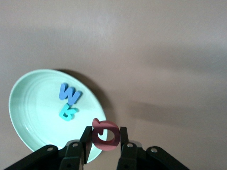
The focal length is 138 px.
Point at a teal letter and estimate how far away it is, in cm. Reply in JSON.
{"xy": [67, 114], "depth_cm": 25.9}
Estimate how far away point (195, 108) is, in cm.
21.7
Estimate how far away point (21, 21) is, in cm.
23.6
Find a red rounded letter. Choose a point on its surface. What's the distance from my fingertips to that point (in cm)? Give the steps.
Where the fingertips would meet: at (105, 138), depth ≈ 16.4 cm
Red rounded letter: at (104, 145), depth ≈ 15.2 cm
Ahead = object depth - fingertip depth = 15.2 - 16.4 = -1.2 cm
Right of the fingertips ≈ -0.1 cm
Down from the fingertips ≈ 0.3 cm
Straight-line distance = √(ahead² + right² + down²) = √((-1.2)² + (-0.1)² + 0.3²) = 1.2 cm
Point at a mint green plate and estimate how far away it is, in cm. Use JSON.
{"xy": [28, 117], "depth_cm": 28.3}
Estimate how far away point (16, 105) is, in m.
0.268
